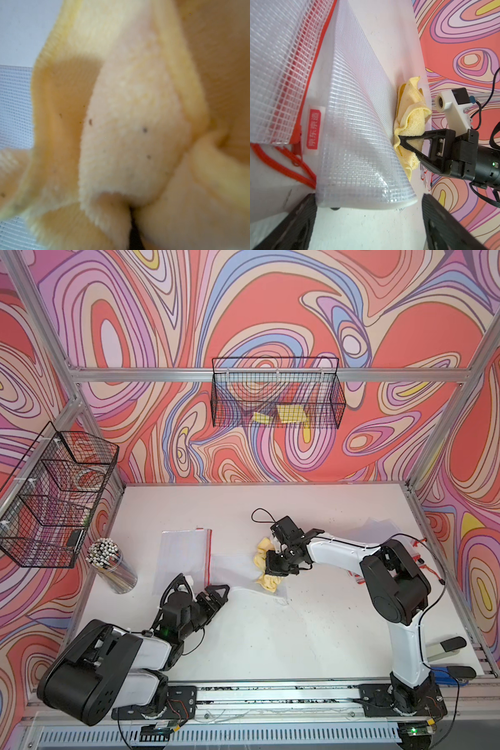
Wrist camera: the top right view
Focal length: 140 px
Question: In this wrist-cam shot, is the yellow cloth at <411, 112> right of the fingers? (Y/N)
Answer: Y

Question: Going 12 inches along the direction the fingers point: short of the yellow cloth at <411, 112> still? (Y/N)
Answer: N

